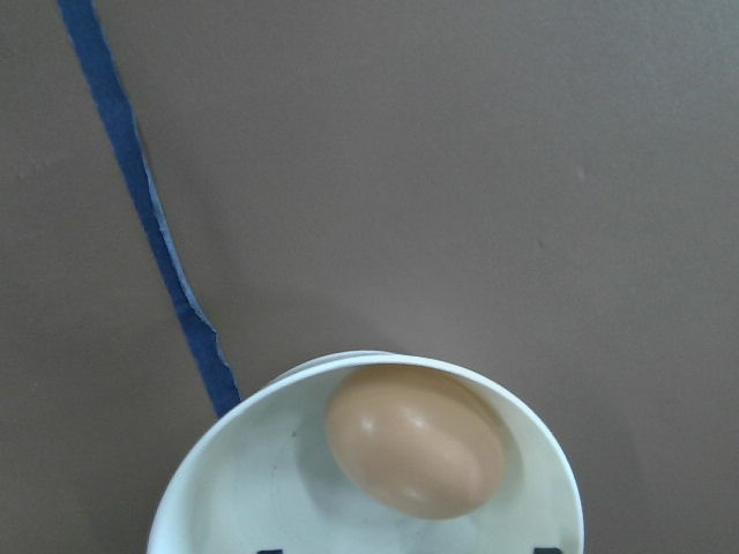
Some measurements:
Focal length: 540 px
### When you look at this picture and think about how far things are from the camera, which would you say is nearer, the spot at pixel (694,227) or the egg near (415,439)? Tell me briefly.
the egg near (415,439)

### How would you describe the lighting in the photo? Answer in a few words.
Dim, with soft shadows

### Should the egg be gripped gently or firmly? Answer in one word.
Gently

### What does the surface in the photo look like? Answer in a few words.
Plain grey-brown with blue tape

